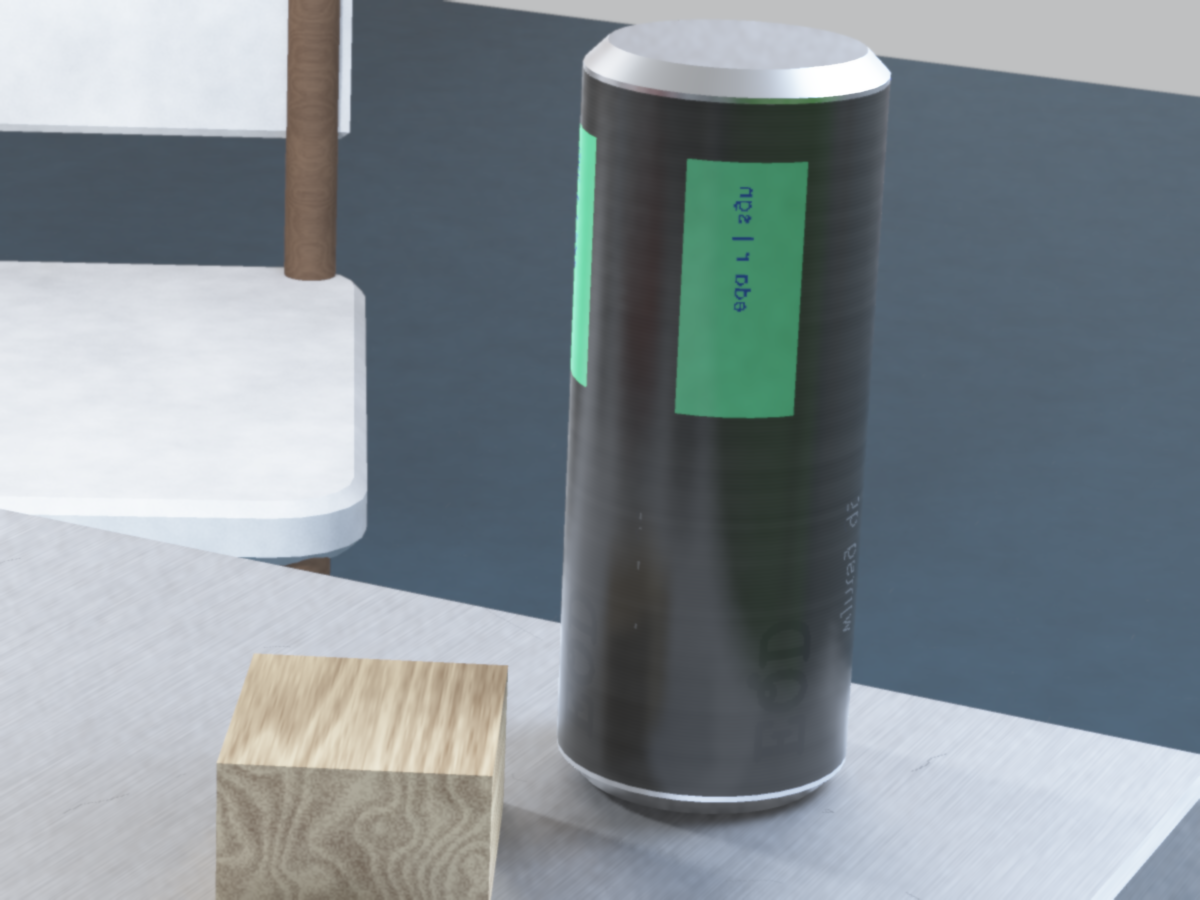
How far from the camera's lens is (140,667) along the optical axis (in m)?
0.683

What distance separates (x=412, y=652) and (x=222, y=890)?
12.5 centimetres

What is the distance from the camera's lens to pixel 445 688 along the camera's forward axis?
607mm

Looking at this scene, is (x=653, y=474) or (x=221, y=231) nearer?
(x=653, y=474)

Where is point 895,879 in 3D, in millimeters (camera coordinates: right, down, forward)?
(50, 73, 601)

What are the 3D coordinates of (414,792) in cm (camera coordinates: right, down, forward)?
(-3.0, 5.6, 57.2)

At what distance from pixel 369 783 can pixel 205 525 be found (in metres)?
0.974

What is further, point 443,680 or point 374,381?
point 374,381

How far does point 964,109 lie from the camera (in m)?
4.703

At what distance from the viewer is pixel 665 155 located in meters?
0.588

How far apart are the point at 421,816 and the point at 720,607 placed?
0.070m

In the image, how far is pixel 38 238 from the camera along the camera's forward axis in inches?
151.01

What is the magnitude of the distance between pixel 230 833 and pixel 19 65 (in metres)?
1.347

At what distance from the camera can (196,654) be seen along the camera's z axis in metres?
0.691

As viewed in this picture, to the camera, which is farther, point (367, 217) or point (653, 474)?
point (367, 217)

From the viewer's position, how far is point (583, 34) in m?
5.109

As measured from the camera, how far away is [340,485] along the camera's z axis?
156.6cm

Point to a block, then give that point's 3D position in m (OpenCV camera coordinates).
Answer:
[362, 780], at (-0.039, 0.054, 0.571)
